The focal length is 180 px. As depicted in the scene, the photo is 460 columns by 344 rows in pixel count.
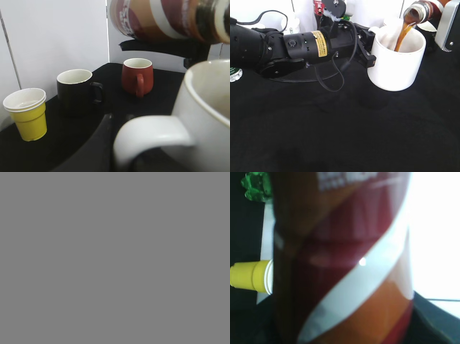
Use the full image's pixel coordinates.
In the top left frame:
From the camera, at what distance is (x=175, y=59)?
624 millimetres

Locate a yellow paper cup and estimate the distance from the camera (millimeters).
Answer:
(30,114), 315 millimeters

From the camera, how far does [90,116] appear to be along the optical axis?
0.41 m

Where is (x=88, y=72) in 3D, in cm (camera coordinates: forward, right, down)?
(43.2, -6.5, -1.9)

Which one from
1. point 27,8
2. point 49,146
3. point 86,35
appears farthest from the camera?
point 86,35

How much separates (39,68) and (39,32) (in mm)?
86

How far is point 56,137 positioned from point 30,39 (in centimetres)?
22.7

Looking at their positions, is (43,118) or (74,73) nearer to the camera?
(43,118)

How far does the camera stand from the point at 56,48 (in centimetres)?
47.3

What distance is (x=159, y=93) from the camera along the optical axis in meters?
0.50

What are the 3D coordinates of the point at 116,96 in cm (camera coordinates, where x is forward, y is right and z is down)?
(48.9, 0.5, 4.5)

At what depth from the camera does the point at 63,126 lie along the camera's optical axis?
0.38 m

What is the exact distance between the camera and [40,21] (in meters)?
0.42

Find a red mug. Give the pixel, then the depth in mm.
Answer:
(137, 75), 453 mm

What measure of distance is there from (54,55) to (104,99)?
0.18m

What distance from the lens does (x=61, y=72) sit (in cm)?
50.4

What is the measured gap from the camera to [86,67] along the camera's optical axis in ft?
2.00

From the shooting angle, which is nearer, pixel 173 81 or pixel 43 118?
pixel 43 118

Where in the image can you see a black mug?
(77, 90)

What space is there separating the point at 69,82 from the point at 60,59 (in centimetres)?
9.4
